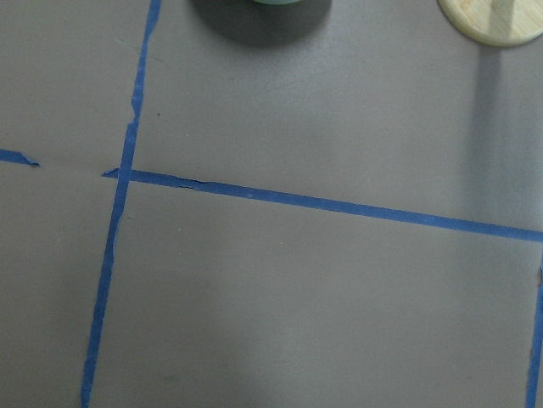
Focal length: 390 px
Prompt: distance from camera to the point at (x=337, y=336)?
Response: 35.7 centimetres.

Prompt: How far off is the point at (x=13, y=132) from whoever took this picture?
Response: 34.3 centimetres.

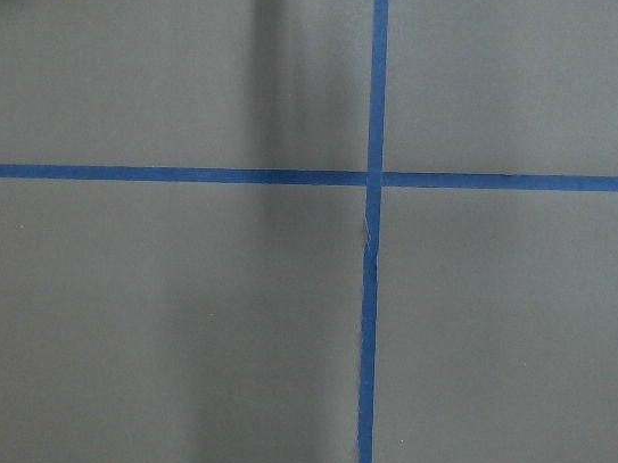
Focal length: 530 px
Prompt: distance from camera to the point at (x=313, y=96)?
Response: 37.1 centimetres.

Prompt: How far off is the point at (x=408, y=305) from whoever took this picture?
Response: 35.3 centimetres.

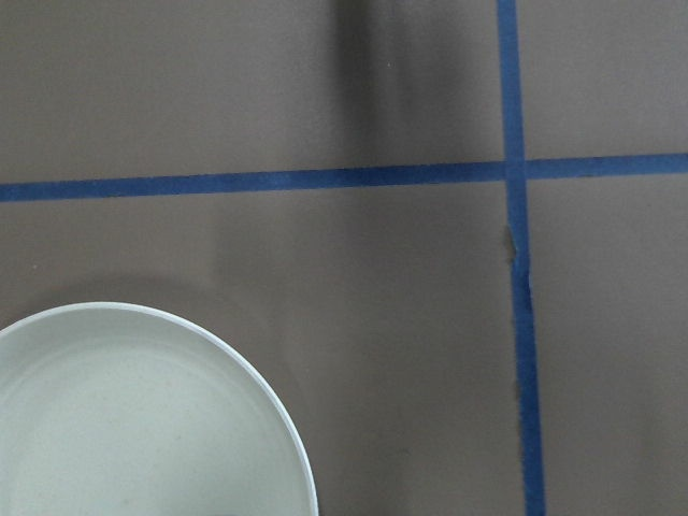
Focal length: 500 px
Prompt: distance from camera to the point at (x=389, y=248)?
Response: 25.6 centimetres.

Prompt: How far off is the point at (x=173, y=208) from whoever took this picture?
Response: 26.4 centimetres.

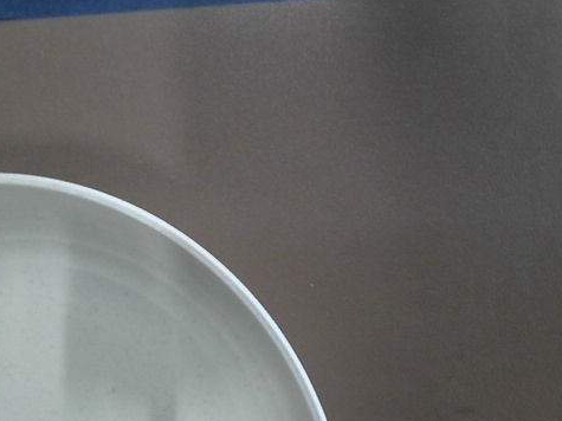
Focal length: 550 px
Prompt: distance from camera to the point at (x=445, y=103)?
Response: 17.5 centimetres.

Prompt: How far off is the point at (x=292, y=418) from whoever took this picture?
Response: 16.3 centimetres.

